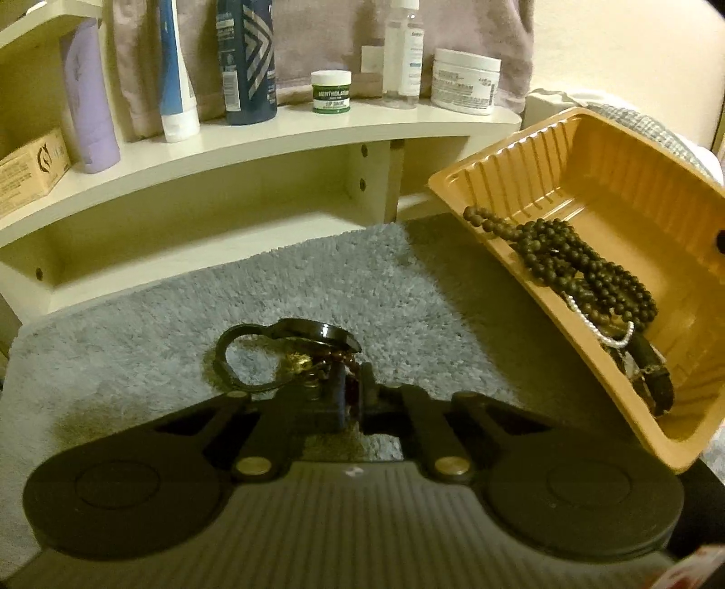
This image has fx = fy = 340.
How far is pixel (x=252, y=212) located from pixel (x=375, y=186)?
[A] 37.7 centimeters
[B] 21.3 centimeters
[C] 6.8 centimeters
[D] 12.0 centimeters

[D] 12.0 centimeters

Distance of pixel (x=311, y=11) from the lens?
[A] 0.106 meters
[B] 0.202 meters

[B] 0.202 meters

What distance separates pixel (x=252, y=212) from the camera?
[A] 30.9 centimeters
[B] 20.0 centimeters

[A] 30.9 centimeters

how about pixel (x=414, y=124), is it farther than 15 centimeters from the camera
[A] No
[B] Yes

[B] Yes

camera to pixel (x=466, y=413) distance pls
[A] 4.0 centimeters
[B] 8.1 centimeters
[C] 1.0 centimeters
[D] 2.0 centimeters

[B] 8.1 centimeters

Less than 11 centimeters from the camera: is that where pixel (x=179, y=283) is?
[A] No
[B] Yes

[A] No

